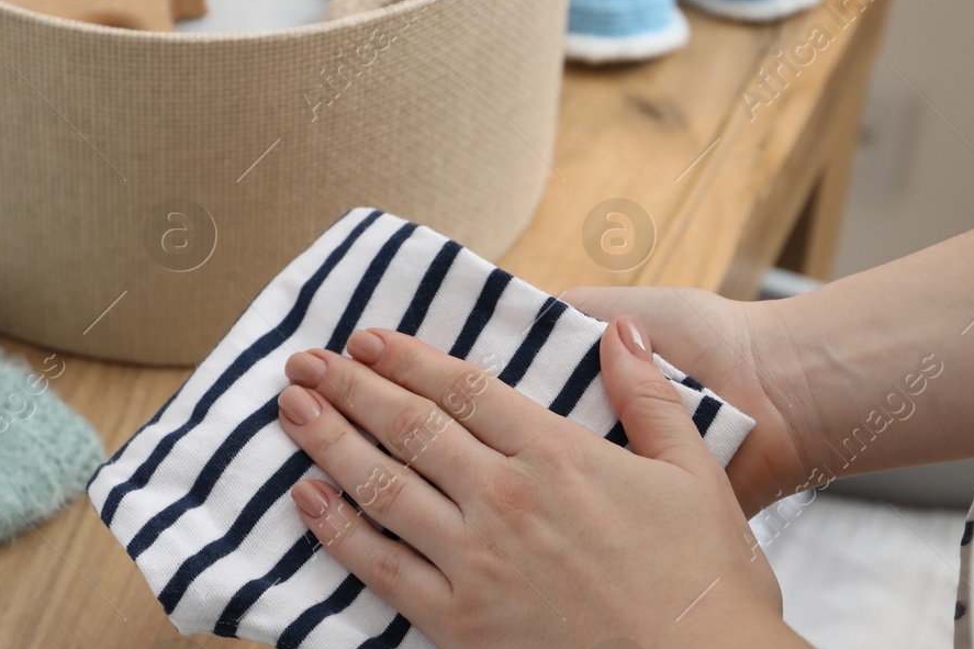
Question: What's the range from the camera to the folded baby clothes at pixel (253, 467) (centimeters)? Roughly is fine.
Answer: 64

